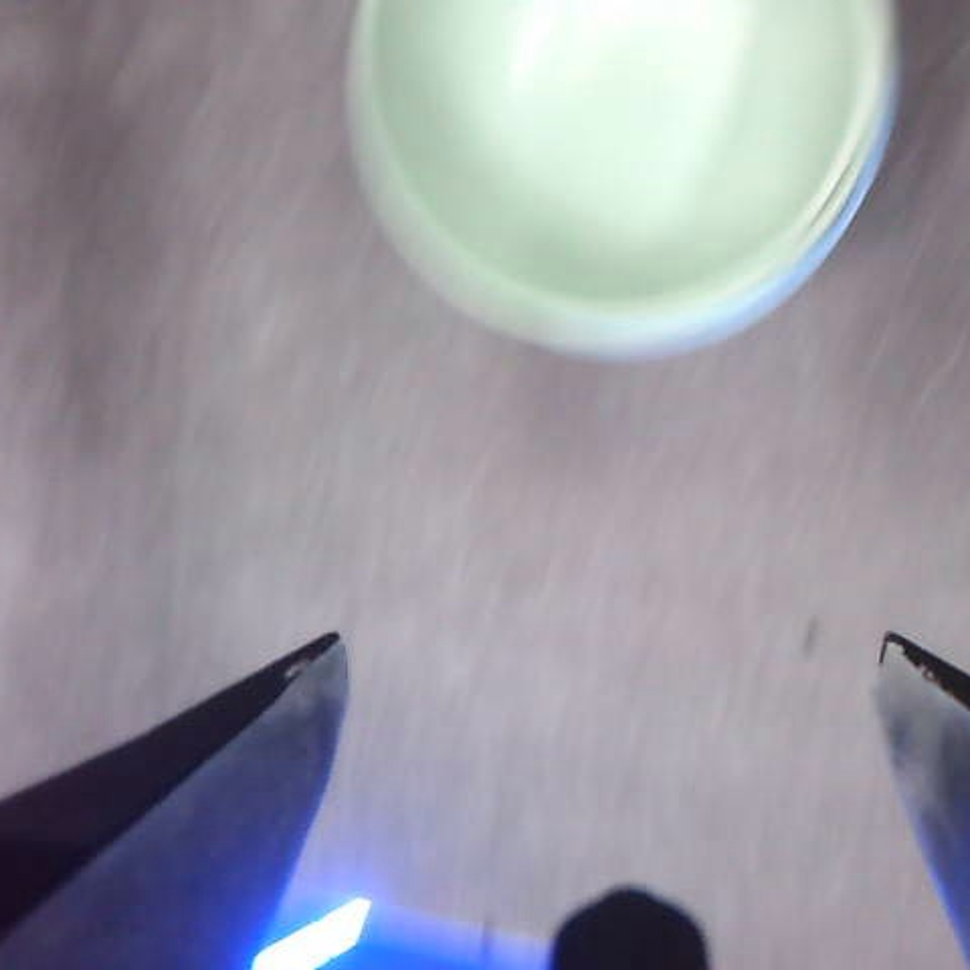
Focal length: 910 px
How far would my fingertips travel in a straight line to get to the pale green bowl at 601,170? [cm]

Looks like 21.7 centimeters.

